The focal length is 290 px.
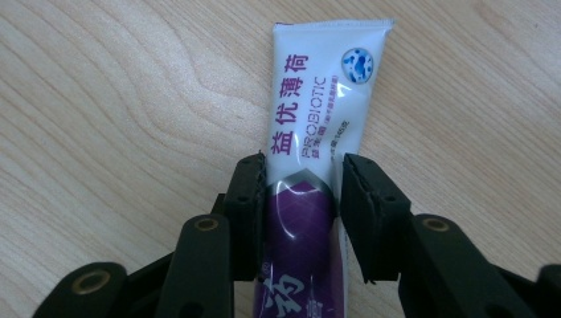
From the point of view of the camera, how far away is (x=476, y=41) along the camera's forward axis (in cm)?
12.8

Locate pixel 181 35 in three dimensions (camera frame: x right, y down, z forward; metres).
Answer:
(-0.041, -0.051, 0.119)

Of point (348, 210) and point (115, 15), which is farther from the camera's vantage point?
point (115, 15)

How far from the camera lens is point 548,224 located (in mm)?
121

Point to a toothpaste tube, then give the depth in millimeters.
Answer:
(318, 119), 84 millimeters

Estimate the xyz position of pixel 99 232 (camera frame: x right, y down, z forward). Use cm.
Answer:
(-6.9, 2.8, 10.9)

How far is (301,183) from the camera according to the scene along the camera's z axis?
82 millimetres

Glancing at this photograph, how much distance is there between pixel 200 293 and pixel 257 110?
3.21 inches

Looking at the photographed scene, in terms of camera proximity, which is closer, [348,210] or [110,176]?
[348,210]

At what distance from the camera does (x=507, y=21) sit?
0.13 m

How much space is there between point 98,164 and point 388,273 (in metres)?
0.11

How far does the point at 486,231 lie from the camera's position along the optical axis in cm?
11.9

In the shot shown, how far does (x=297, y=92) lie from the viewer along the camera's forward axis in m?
0.09

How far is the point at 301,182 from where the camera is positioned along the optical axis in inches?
3.23

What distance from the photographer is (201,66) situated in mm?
118

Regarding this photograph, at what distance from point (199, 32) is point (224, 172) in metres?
0.06

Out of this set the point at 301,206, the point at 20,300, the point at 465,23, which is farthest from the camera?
the point at 465,23
